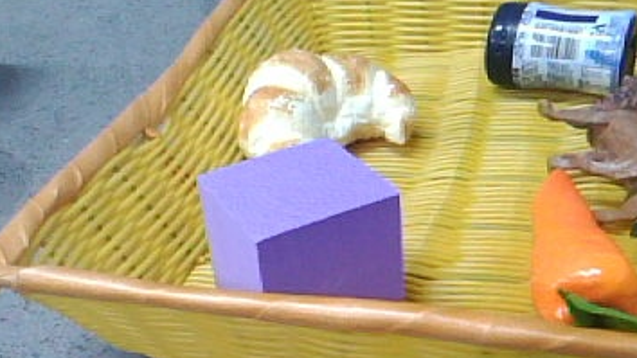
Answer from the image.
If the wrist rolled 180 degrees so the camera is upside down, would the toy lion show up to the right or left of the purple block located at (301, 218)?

left

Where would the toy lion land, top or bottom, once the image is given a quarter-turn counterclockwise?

top

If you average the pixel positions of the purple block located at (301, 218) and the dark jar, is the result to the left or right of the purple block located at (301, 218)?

right

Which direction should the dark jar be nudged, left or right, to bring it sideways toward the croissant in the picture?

left

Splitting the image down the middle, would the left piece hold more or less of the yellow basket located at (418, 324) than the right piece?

less

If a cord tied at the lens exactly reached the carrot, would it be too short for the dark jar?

yes

